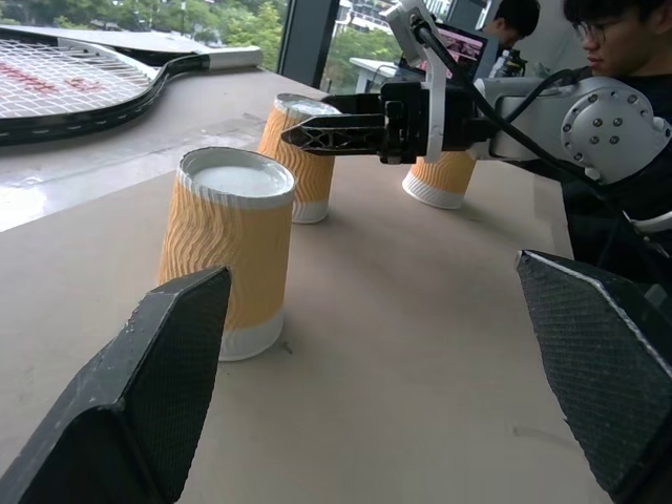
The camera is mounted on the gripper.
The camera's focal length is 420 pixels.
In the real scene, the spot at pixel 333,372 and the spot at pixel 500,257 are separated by 0.230 metres, point to point.
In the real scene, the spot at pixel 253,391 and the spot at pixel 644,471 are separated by 0.152 metres, point to point.
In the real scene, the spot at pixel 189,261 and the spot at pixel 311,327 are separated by 0.080 metres, point to point.
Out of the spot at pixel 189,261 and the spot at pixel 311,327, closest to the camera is the spot at pixel 189,261.
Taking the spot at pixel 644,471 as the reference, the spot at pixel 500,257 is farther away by 0.311 metres.
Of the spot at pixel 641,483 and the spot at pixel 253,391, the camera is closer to the spot at pixel 641,483.
